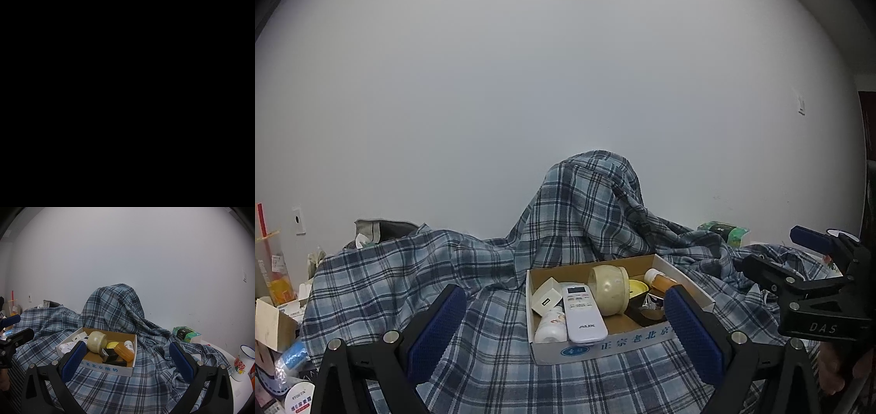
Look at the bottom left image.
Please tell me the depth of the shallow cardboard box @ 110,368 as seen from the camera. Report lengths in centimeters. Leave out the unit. 21.4
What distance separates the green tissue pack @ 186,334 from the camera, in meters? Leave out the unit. 0.376
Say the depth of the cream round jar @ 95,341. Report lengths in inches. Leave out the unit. 10.9
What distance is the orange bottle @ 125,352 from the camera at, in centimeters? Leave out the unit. 26.5
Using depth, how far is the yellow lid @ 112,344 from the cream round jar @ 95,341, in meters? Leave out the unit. 0.071
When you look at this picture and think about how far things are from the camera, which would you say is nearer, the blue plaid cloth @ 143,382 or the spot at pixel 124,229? blue plaid cloth @ 143,382
